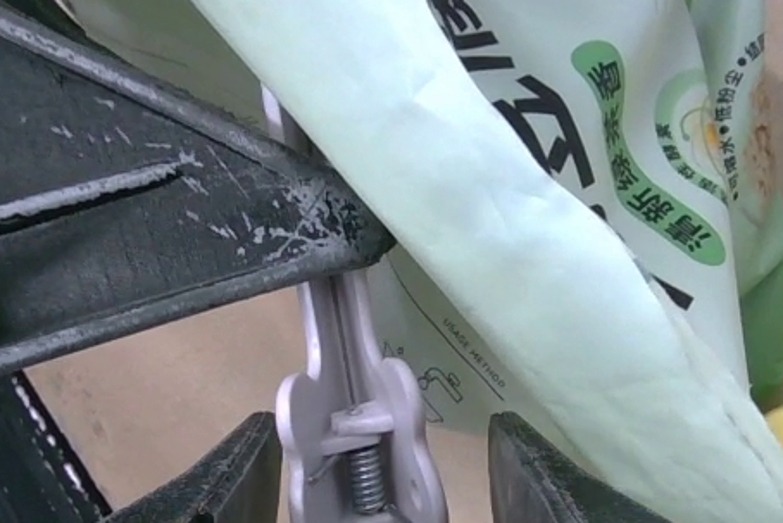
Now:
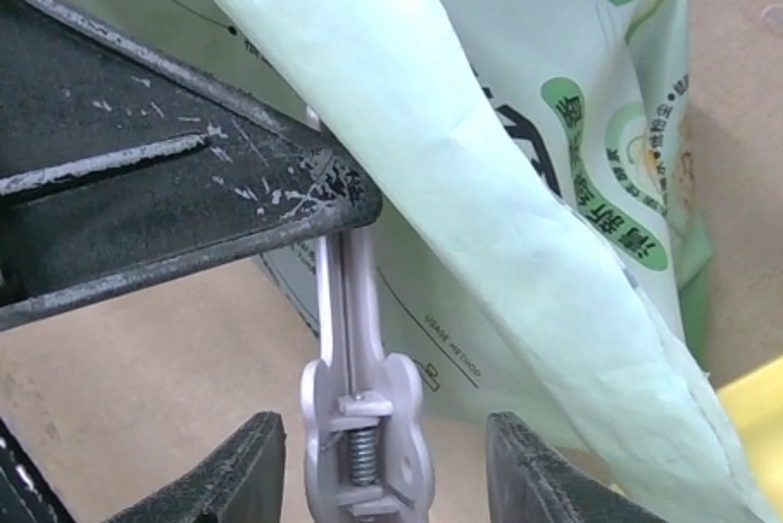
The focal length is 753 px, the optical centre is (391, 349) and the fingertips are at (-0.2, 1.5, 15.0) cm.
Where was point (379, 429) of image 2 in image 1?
[382, 448]
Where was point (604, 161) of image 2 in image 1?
[652, 138]
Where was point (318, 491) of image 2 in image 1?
out of view
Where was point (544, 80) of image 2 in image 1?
[575, 45]
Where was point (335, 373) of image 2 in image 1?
[327, 385]
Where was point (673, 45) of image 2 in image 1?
[745, 1]
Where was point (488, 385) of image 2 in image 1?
[512, 398]
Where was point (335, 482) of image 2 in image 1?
[336, 512]
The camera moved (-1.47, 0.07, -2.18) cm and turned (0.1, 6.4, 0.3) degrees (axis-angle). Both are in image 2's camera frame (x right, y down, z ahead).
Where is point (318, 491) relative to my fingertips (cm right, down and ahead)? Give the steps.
In image 1: out of view, so can't triangulate
Depth by eye: about 14.6 cm
Right of the camera = (x - centre x) * depth / focal length = (318 - 391) * 14.6 / 753 = -1.4 cm
Down from the camera = (y - centre y) * depth / focal length = (491 - 349) * 14.6 / 753 = 2.8 cm
Offset = (right, down, depth) - fingertips = (-1.4, 2.8, 14.6) - (-0.2, 1.5, 15.0) = (-1.2, 1.3, -0.4) cm
Between the fingers? yes
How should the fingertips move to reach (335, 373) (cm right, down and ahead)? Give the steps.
In image 1: (327, 385)
Lens distortion: small
Corrected for the turn = (327, 385) rotated by (-0.1, -6.4, -0.3) degrees = (241, 387)
Disparity in x = 241 - 335 = -94 px
Pixels from centre = 241 - 391 = -150 px
Depth = (focal length * move right - pixels from centre * move ahead) / disparity = (753 * (-1.47) - (-150) * (-2.18)) / (-94) = (-1106.91 - 327) / (-94) = -1433.91 / (-94) = 15.3 cm
Right of the camera = (x - centre x) * depth / focal length = (335 - 391) * 15.3 / 753 = -1.1 cm
Down from the camera = (y - centre y) * depth / focal length = (373 - 349) * 15.3 / 753 = 0.5 cm
Offset = (right, down, depth) - fingertips = (-1.1, 0.5, 15.3) - (-0.2, 1.5, 15.0) = (-0.9, -1.0, 0.3) cm
Between the fingers? maybe
